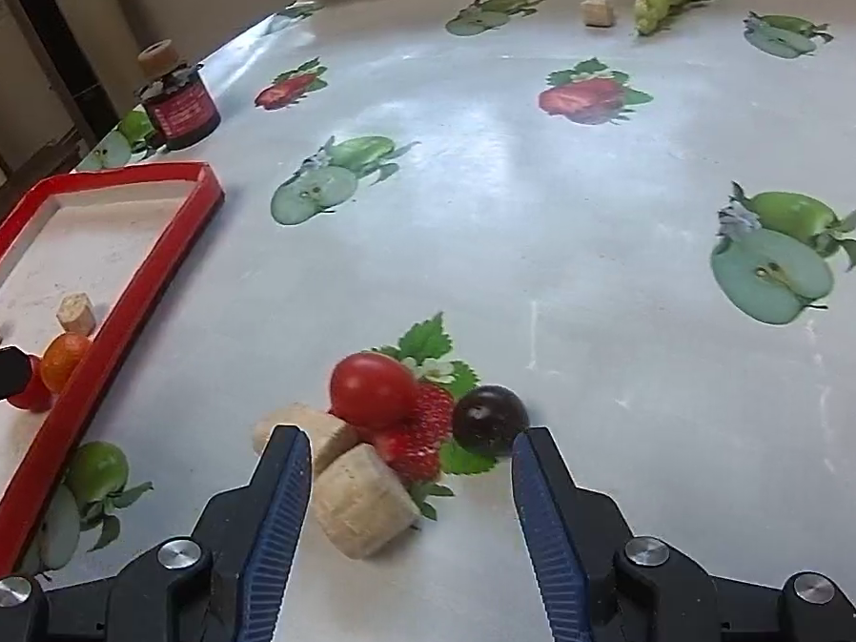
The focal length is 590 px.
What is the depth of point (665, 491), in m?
0.18
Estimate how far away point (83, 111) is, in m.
1.82
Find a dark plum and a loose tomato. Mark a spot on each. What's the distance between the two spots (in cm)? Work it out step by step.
Dark plum: at (489, 419), depth ~ 20.0 cm
Loose tomato: at (376, 390), depth ~ 21.9 cm
Gap across the image ~ 4.1 cm
Depth gap = 21.9 - 20.0 = 1.9 cm
Total distance = sqrt(gap across the image**2 + depth gap**2) = sqrt(4.1**2 + 1.9**2) = 4.5 cm
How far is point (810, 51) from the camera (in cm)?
34.2
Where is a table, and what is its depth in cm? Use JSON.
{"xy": [582, 169], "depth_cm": 31.1}
